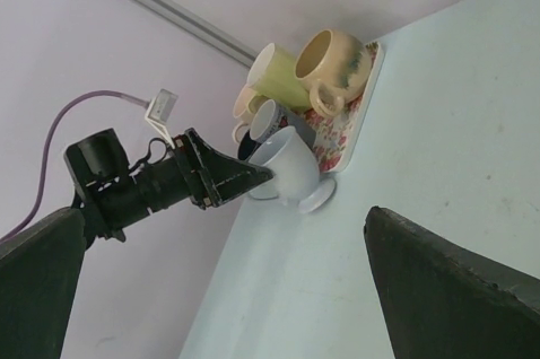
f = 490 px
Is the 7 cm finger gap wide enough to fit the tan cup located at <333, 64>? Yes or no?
No

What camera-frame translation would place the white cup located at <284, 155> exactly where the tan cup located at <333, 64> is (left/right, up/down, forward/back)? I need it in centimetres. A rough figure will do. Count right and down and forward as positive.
[7, -12, 5]

